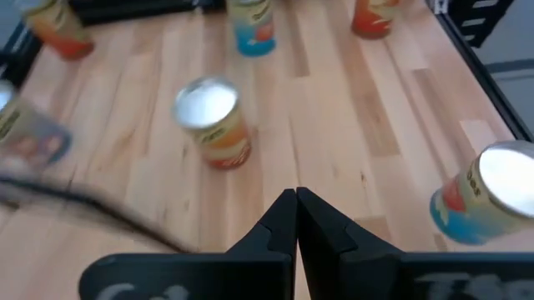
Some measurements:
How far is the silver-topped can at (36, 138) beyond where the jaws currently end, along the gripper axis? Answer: 0.226 m
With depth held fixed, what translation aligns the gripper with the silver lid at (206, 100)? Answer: 0.076 m left, then 0.011 m up
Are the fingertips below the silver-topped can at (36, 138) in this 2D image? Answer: yes
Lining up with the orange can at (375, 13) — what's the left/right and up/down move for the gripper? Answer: 0.147 m right, then 0.114 m up
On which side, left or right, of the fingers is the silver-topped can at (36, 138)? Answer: left
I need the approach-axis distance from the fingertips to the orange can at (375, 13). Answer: 0.349 m
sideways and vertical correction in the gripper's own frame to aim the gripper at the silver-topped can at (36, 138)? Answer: 0.306 m left, then 0.044 m down
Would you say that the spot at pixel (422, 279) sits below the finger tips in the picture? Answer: yes
